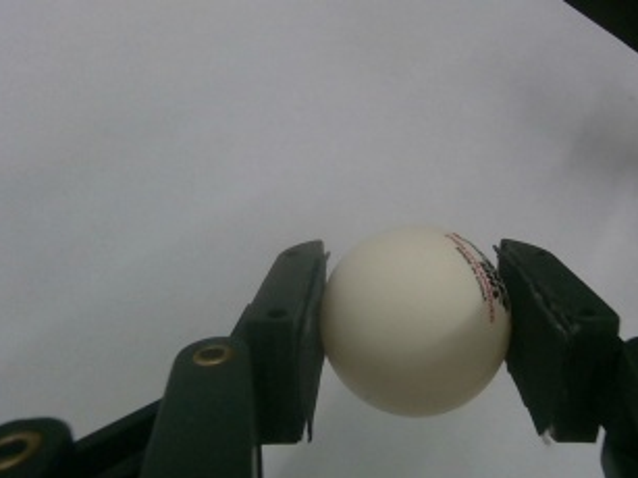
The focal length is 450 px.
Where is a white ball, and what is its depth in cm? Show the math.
Location: (414, 325)
Edge pixels: (385, 232), (445, 410)
Size in pixels = sqrt((445 - 385)**2 + (410 - 232)**2) = 188 px
Actual size ~ 3.2 cm
Distance = focal length * actual size / size in pixels = 450 * 3.2 / 188 = 7.7 cm
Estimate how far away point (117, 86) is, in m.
0.210
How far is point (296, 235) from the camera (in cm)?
20.0
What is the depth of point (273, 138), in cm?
22.4
